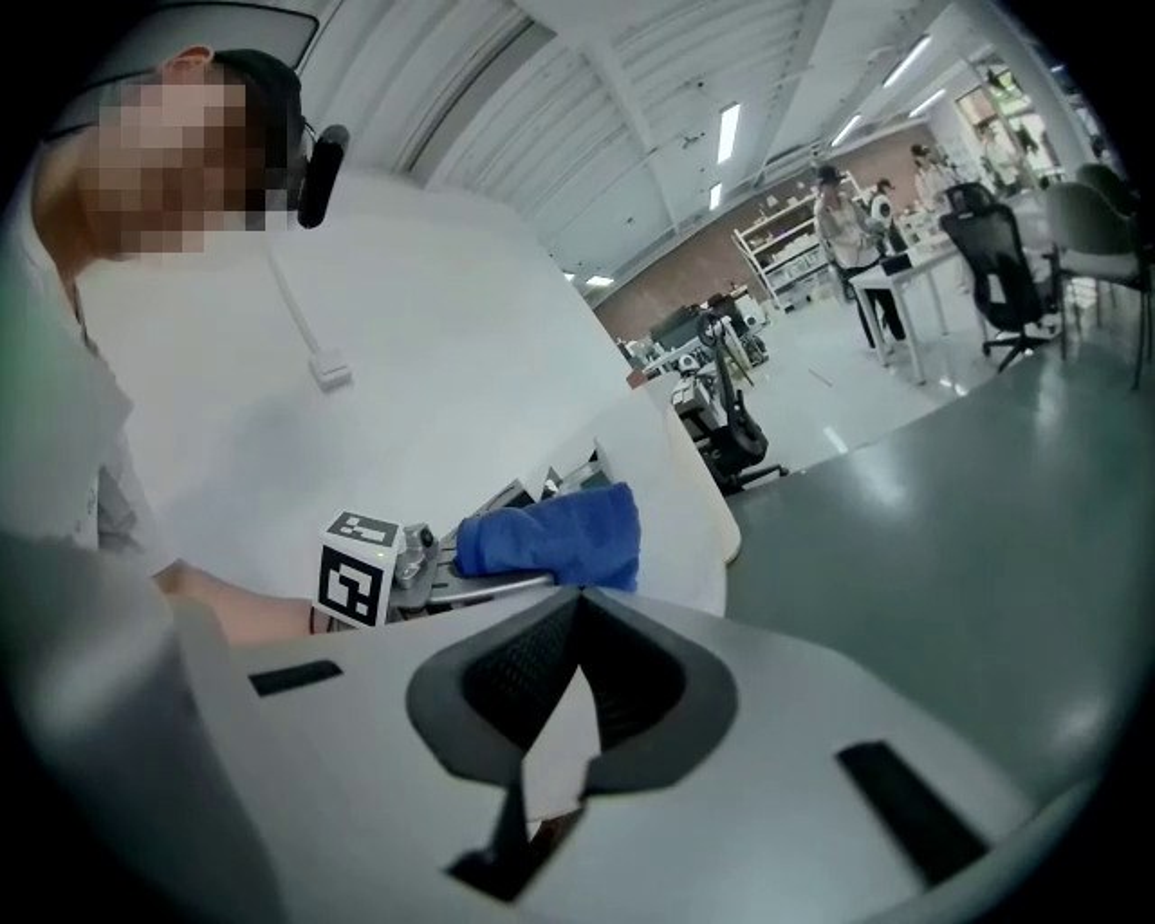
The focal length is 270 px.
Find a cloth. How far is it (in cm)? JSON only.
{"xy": [583, 536], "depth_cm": 22.6}
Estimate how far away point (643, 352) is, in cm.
394.3
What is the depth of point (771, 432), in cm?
197.4
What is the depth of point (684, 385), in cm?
183.7
